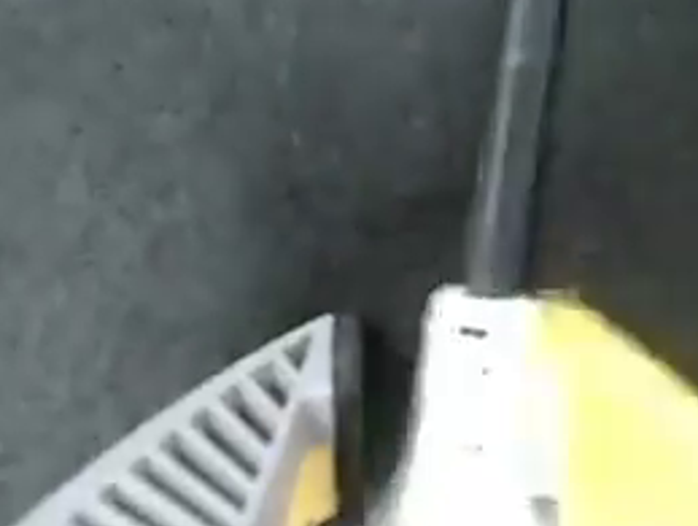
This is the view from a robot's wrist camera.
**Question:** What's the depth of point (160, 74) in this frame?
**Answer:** 12.0 cm

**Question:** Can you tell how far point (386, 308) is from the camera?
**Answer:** 12.4 cm

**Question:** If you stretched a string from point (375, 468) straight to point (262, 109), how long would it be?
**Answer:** 3.7 cm

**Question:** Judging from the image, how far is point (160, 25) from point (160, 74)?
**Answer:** 0.5 cm

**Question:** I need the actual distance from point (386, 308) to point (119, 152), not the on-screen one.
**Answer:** 3.1 cm

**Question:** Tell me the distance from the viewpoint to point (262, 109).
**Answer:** 12.0 cm

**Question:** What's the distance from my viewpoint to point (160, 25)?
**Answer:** 11.9 cm

